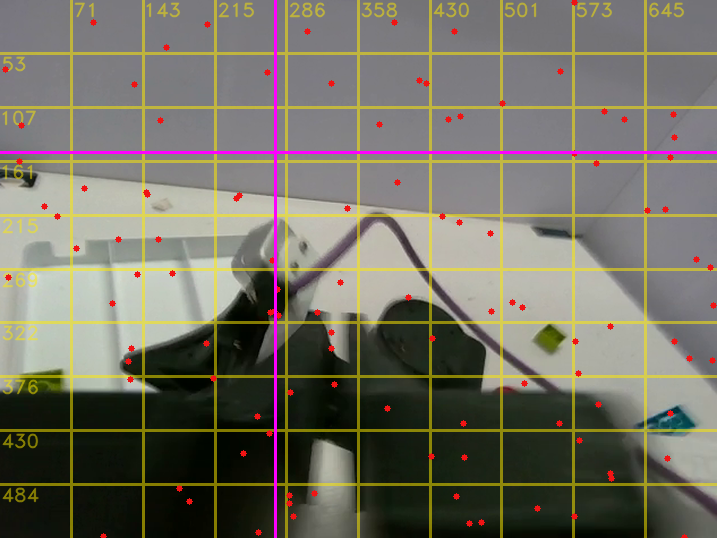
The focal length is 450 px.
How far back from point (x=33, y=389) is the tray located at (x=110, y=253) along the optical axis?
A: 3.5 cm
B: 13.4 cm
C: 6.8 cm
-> B
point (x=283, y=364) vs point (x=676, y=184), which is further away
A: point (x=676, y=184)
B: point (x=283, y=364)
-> A
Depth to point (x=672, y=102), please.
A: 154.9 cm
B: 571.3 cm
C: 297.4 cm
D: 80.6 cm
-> D
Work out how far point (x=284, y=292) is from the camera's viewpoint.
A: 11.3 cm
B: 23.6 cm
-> B
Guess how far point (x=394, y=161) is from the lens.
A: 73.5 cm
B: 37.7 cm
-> A
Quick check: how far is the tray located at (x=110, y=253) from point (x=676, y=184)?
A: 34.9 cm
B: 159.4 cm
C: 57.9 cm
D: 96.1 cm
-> D
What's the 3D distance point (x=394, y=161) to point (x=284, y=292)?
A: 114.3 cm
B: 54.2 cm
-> B
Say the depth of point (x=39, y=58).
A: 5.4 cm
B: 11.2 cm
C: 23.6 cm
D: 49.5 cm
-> D
